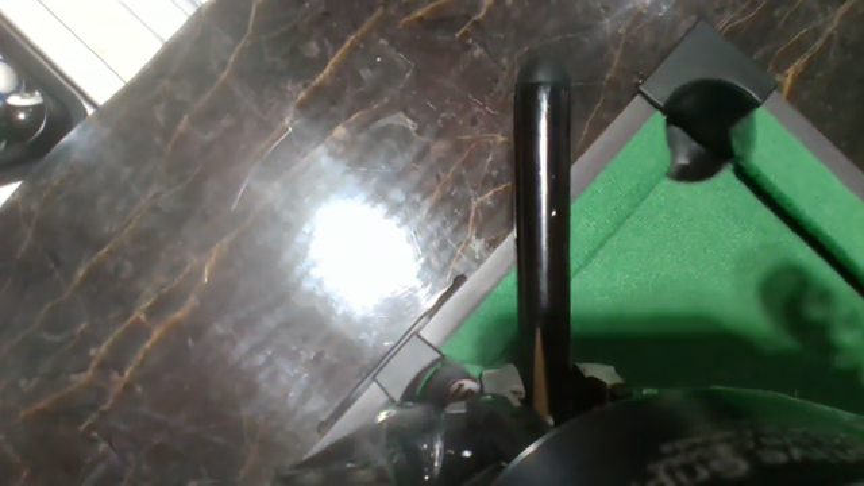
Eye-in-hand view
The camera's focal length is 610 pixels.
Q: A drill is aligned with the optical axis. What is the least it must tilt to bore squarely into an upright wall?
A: 85 deg
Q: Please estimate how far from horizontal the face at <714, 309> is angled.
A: 1 deg
